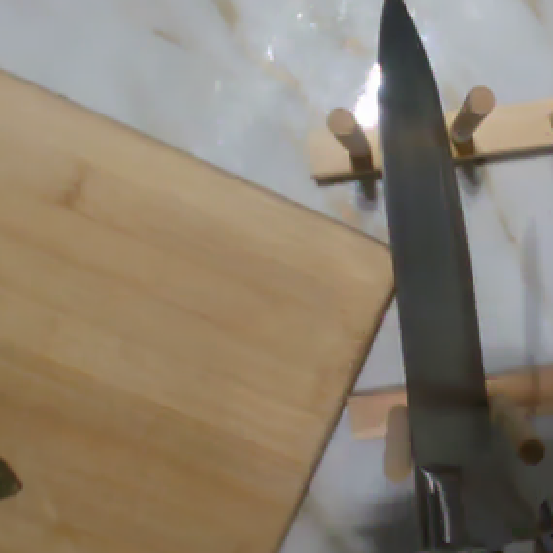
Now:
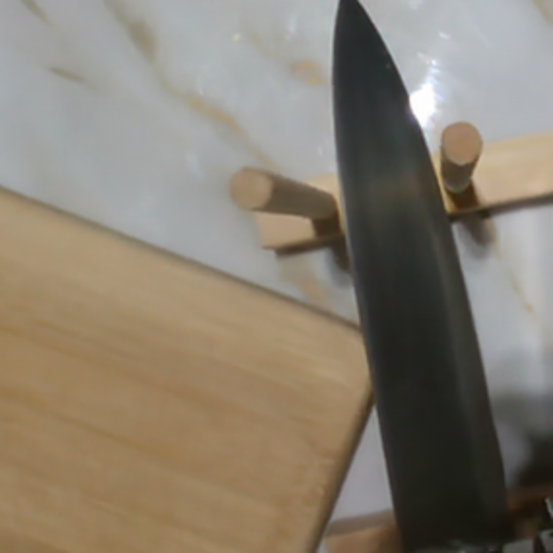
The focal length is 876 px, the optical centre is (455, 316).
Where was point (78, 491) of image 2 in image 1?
[167, 356]
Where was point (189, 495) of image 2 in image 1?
[251, 362]
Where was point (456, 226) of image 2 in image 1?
[458, 170]
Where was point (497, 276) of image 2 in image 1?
[487, 212]
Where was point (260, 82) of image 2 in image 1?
[316, 52]
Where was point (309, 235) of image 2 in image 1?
[347, 170]
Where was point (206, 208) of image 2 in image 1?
[269, 147]
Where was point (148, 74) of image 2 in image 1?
[229, 40]
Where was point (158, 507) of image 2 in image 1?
[227, 370]
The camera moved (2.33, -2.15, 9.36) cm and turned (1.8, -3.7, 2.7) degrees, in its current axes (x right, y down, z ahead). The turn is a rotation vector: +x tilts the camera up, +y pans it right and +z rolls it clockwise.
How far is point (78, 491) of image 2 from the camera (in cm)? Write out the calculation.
Match in image 1: (167, 356)
Lens distortion: small
Corrected for the turn = (167, 356) rotated by (-1.8, 3.7, -2.7) degrees = (231, 395)
Shift in x = 231 − 78 = 153 px
Pixels from centre = 231 − 455 = -224 px
Depth = (focal length × move right − pixels from centre × move ahead) ÷ shift = (876 × 2.33 − (-224) × 9.36) ÷ 153 = (2041.08 − (-2096.64)) ÷ 153 = 4137.72 ÷ 153 = 27.0 cm
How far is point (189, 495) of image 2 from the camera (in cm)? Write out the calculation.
Match in image 1: (251, 362)
Lens distortion: small
Corrected for the turn = (251, 362) rotated by (-1.8, 3.7, -2.7) degrees = (312, 397)
Shift in x = 312 − 189 = 123 px
Pixels from centre = 312 − 455 = -143 px
Depth = (focal length × move right − pixels from centre × move ahead) ÷ shift = (876 × 2.33 − (-143) × 9.36) ÷ 123 = (2041.08 − (-1338.48)) ÷ 123 = 3379.56 ÷ 123 = 27.5 cm
